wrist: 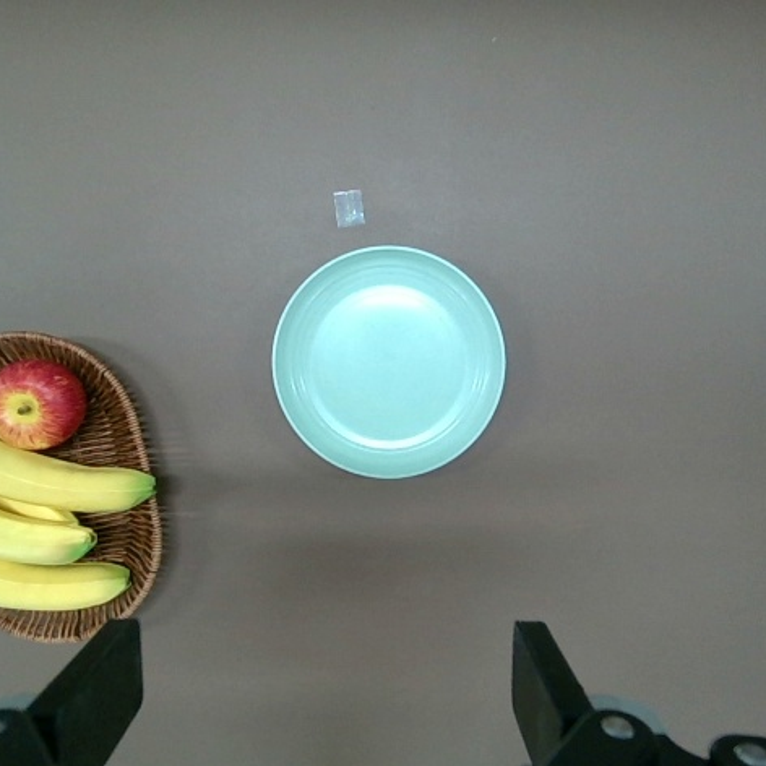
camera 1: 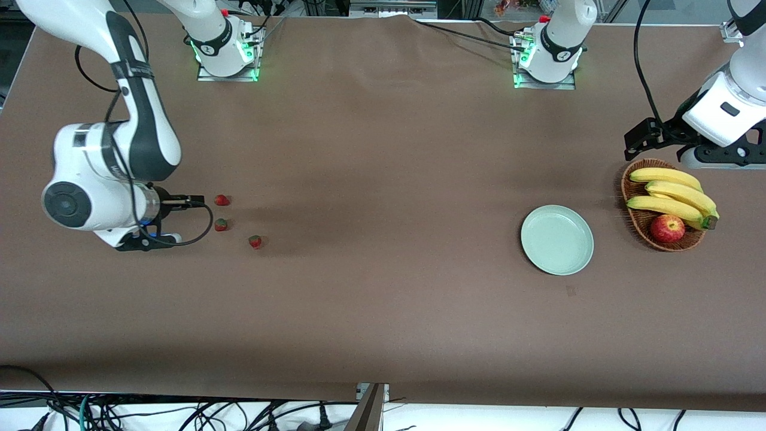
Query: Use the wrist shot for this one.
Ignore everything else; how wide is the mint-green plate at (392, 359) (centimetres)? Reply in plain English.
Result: roughly 19.9 centimetres
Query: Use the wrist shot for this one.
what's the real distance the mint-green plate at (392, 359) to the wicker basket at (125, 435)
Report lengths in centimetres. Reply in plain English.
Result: Roughly 23.9 centimetres in a straight line.
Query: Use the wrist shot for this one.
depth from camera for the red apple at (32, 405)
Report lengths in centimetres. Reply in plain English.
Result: 48.8 centimetres, roughly.
